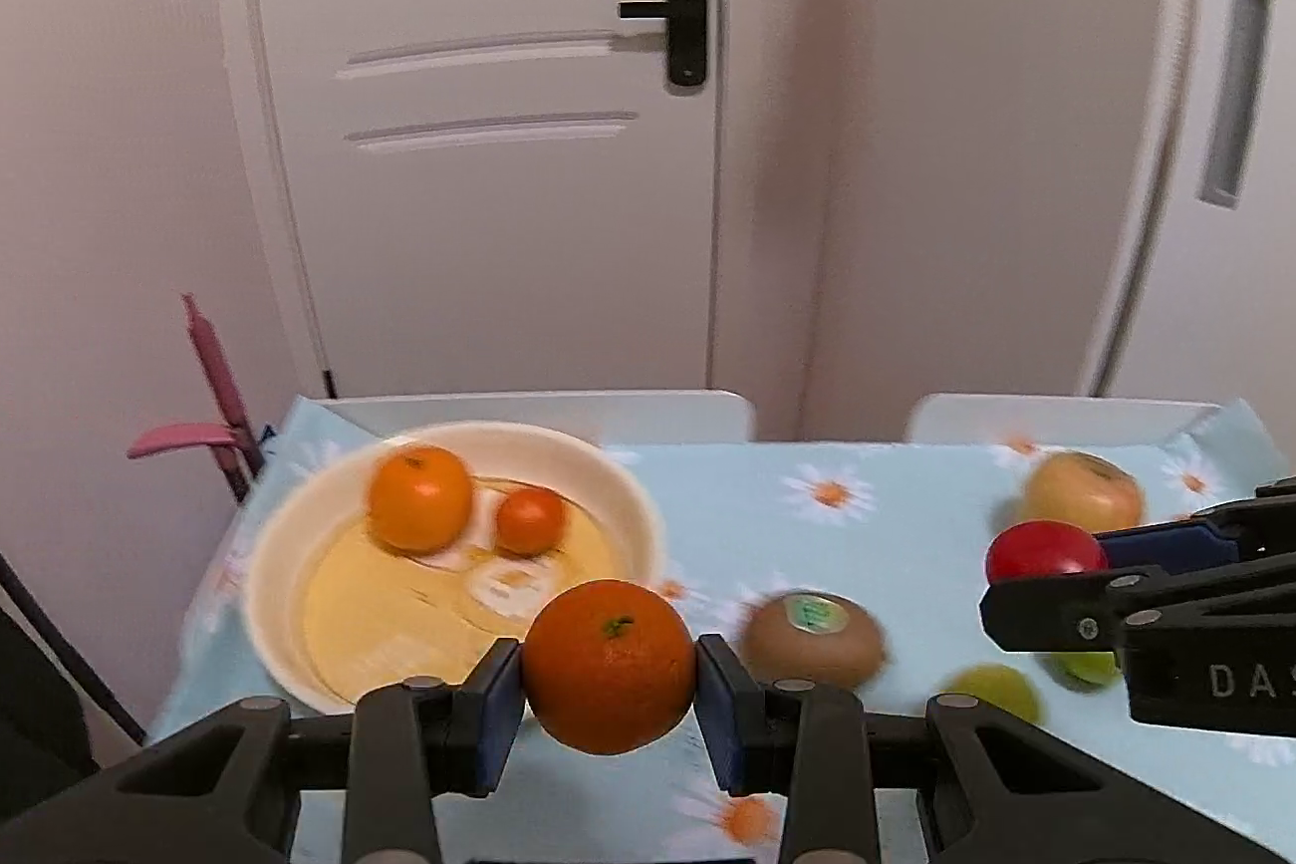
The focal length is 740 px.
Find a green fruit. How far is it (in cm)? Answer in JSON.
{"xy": [1005, 680], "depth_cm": 25.1}
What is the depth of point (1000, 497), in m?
0.41
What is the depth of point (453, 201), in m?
1.20
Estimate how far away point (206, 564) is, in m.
1.06
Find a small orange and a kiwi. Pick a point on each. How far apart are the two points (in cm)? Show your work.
Small orange: pixel (607, 658), depth ≈ 13.3 cm
Kiwi: pixel (811, 635), depth ≈ 29.3 cm
Offset in the image plane ≈ 8.8 cm
Depth offset = 29.3 − 13.3 = 16.0 cm
Total distance = √(offset in the image plane² + depth offset²) = √(8.8² + 16.0²) = 18.3 cm
